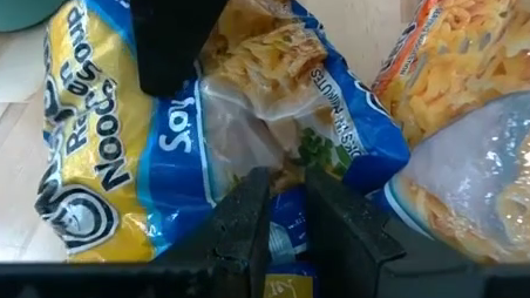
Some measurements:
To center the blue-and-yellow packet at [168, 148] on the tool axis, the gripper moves 1.3 inches to the left and 0.6 inches up.
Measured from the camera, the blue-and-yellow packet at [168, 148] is 3.8 inches away.
